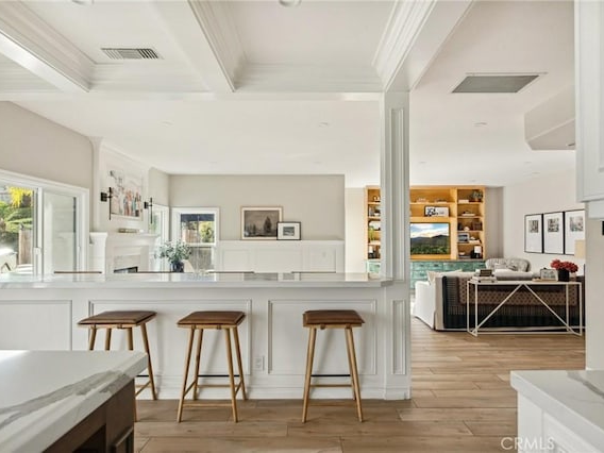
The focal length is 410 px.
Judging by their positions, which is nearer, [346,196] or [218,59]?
[218,59]

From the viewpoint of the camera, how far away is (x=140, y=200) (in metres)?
6.87

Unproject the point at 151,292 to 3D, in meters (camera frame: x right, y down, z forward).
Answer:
(-1.19, 0.53, 3.29)

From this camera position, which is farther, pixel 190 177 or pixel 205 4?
pixel 190 177

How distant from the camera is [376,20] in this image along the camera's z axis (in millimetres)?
2565

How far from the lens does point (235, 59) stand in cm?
300

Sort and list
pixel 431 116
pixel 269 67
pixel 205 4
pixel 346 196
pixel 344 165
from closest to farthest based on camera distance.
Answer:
pixel 205 4 → pixel 269 67 → pixel 431 116 → pixel 344 165 → pixel 346 196

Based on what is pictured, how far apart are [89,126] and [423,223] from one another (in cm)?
779

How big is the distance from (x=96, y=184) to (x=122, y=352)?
4715 millimetres

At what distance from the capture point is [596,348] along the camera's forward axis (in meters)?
3.55

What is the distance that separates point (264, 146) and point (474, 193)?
6.59m

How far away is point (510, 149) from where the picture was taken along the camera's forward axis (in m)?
5.92

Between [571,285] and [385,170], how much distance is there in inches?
152

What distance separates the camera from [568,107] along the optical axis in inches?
140

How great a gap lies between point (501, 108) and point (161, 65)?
3.23 meters

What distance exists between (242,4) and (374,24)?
84cm

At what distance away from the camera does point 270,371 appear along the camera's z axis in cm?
329

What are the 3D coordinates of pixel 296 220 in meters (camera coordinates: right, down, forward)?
(-0.12, -0.12, 8.46)

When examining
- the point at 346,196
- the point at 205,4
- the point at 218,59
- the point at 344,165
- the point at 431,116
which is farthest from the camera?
the point at 346,196

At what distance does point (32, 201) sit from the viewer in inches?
174

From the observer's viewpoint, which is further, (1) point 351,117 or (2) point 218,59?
(1) point 351,117

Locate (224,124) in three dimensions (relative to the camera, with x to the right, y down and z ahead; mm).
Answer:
(-895, -1182, 4801)

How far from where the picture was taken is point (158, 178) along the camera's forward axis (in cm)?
793
